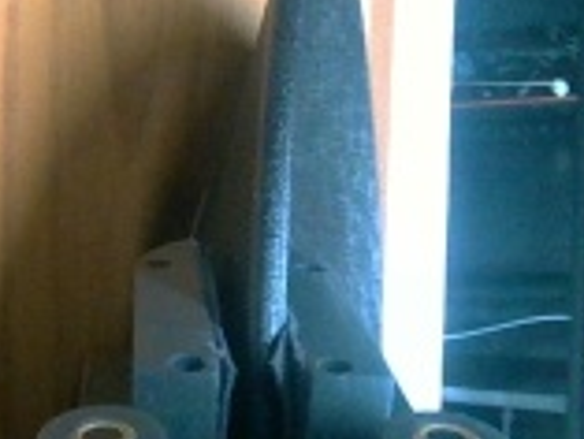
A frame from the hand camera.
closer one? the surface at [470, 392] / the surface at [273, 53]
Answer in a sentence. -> That's the surface at [273, 53].
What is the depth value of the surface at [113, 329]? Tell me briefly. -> Roughly 14.4 centimetres.
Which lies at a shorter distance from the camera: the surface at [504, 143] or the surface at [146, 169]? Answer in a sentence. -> Pretty sure it's the surface at [146, 169].
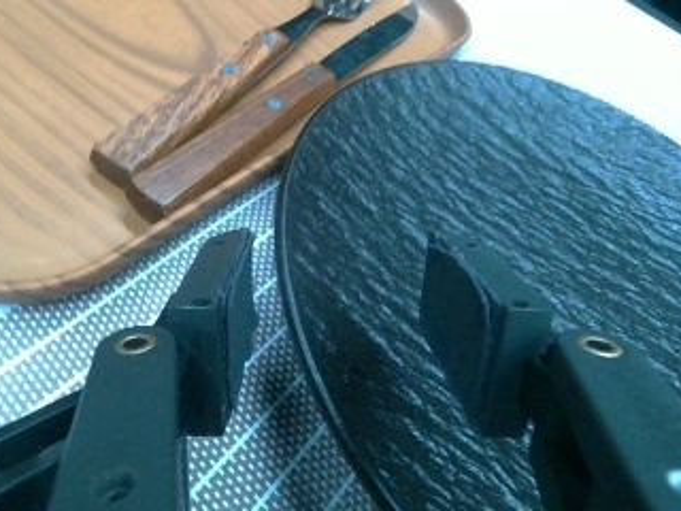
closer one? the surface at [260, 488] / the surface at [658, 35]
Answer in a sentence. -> That's the surface at [260, 488].
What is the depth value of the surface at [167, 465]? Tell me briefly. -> Roughly 4.7 centimetres.
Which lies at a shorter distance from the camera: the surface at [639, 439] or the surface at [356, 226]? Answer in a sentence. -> Pretty sure it's the surface at [639, 439].
